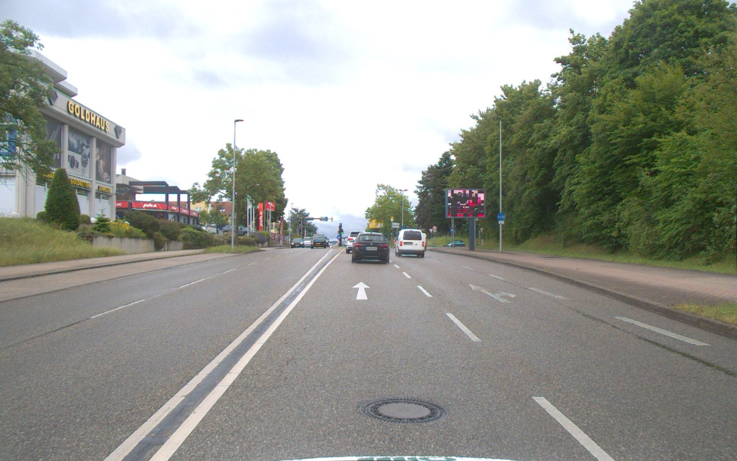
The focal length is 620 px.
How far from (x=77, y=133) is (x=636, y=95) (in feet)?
133

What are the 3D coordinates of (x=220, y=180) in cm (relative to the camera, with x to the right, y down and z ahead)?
(-1330, -379, 5340)

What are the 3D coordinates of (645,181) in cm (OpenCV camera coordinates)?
(1391, -220, 3175)

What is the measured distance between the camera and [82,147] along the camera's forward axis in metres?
49.5

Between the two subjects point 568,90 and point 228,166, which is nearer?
point 568,90

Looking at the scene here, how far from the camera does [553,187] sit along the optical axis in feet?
153

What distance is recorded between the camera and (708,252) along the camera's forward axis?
2702 centimetres

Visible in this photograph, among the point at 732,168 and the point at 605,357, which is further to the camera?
the point at 732,168

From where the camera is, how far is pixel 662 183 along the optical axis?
29378 mm

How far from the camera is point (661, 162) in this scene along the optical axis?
30.0 metres

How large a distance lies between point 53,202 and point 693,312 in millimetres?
36447

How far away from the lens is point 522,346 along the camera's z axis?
28.4 feet

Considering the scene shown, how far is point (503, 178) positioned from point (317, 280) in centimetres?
4058

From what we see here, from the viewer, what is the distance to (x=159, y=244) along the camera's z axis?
50084mm

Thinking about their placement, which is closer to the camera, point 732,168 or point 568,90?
point 732,168

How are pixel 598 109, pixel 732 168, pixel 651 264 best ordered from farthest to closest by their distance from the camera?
pixel 598 109 → pixel 651 264 → pixel 732 168

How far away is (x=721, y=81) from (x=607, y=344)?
20609 mm

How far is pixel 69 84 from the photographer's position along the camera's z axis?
5044 cm

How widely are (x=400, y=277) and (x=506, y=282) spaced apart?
345 cm

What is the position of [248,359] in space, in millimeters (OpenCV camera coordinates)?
(-1508, 1507, 7418)

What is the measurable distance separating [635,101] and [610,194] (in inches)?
245

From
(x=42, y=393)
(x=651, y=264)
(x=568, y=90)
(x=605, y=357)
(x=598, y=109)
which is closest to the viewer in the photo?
(x=42, y=393)

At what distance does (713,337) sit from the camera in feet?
31.9
